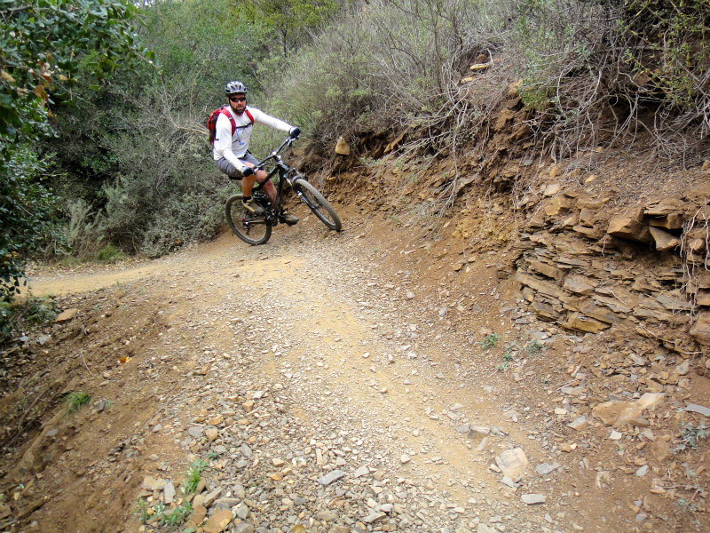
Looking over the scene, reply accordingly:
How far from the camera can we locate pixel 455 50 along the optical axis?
20.9 ft

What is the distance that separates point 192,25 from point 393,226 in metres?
8.36

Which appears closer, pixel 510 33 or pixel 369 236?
pixel 510 33

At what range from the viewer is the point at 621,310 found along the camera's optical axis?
3.41 metres

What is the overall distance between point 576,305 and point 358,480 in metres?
2.22

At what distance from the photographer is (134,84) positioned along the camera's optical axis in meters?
10.2

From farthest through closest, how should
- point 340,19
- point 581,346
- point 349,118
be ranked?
1. point 340,19
2. point 349,118
3. point 581,346

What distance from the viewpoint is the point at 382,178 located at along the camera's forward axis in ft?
23.7

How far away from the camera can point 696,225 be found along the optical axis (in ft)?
10.3

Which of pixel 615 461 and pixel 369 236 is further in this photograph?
pixel 369 236

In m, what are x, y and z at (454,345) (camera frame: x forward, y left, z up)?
(4.24, -0.94, -0.74)

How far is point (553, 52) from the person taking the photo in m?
4.46

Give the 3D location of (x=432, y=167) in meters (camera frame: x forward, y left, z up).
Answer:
(6.18, -1.07, 1.36)

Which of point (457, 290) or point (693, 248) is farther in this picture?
point (457, 290)

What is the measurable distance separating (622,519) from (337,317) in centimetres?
304

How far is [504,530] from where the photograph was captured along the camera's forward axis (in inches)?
104

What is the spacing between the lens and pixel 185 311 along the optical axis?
519 cm

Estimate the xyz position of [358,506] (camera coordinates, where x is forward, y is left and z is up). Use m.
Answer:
(2.83, -0.03, -1.51)

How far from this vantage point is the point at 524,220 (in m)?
4.42

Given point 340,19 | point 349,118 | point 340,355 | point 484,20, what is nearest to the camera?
point 340,355

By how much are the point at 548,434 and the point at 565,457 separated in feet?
0.68

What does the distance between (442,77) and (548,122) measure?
1845mm

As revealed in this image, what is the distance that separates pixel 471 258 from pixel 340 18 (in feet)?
24.3
